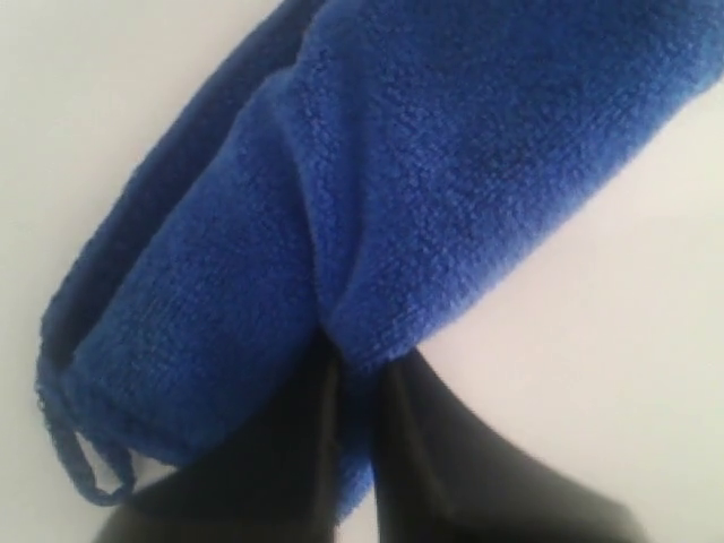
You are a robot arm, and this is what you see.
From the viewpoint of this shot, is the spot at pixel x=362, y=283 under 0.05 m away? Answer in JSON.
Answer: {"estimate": false}
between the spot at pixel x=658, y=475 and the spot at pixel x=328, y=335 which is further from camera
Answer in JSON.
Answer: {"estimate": "spot at pixel x=658, y=475"}
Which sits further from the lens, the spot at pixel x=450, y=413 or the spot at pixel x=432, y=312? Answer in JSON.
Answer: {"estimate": "spot at pixel x=432, y=312"}
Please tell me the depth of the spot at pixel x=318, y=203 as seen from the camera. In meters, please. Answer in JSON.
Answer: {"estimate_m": 0.108}
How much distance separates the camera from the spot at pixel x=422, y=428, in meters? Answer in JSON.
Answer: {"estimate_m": 0.076}
